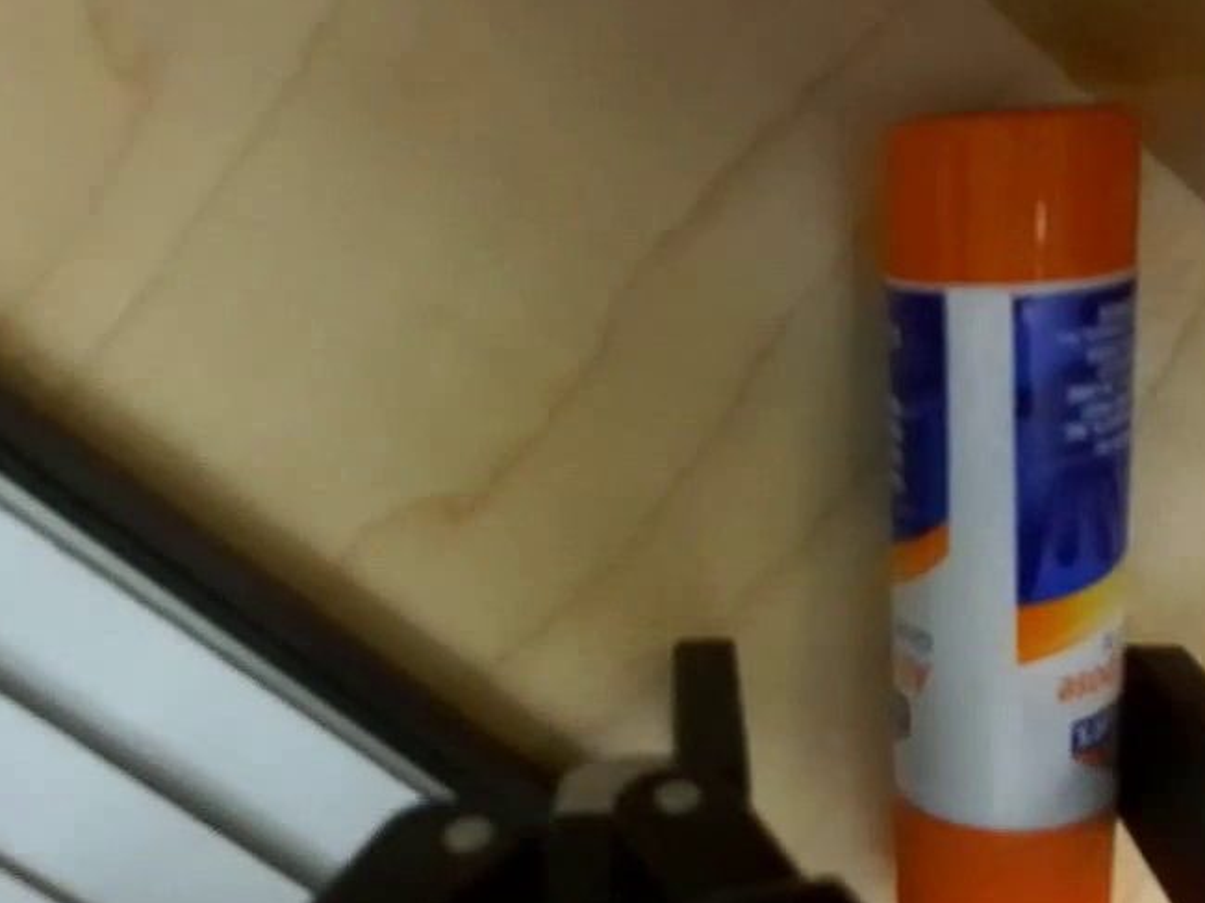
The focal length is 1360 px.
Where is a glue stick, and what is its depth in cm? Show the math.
Location: (1011, 534)
Edge pixels: (893, 550), (1126, 557)
Span in the image = √((1126 − 893)² + (557 − 550)²) = 233 px
Real span ≈ 2.6 cm
Distance = focal length × real span / span in the image = 1360 × 2.6 / 233 = 15.2 cm
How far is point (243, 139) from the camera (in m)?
0.145
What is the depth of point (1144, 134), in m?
0.155
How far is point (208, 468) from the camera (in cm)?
15.6
